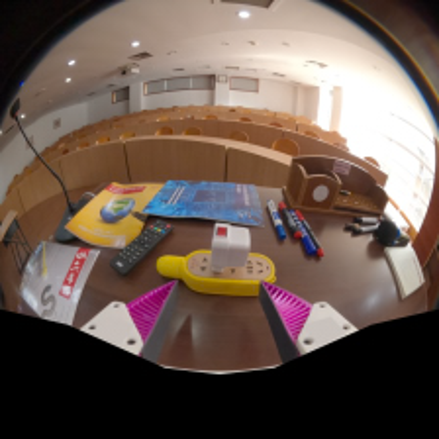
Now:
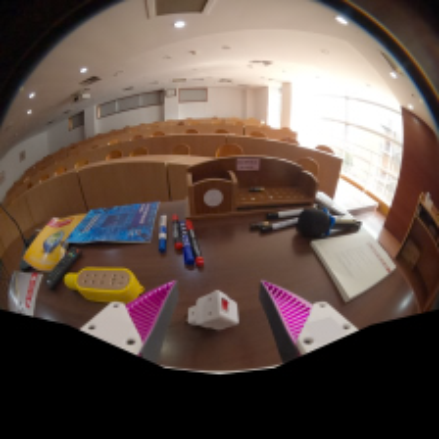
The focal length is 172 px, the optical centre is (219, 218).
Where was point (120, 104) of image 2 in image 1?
[169, 84]
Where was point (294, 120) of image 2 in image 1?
[343, 125]
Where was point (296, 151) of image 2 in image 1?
[348, 158]
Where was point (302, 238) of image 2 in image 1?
[378, 244]
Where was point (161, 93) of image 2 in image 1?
[212, 78]
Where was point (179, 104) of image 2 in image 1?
[230, 91]
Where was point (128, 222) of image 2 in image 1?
[230, 201]
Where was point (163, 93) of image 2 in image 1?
[214, 78]
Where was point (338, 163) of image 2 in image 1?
[383, 178]
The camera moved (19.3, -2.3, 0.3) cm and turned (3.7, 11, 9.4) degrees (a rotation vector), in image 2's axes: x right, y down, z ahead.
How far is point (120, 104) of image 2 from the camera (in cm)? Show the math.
Match in image 1: (169, 84)
Lens distortion: too large to triangulate
Depth ≈ 474.6 cm
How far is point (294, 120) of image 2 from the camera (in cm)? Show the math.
Match in image 1: (343, 125)
Lens distortion: too large to triangulate
Depth ≈ 435.3 cm
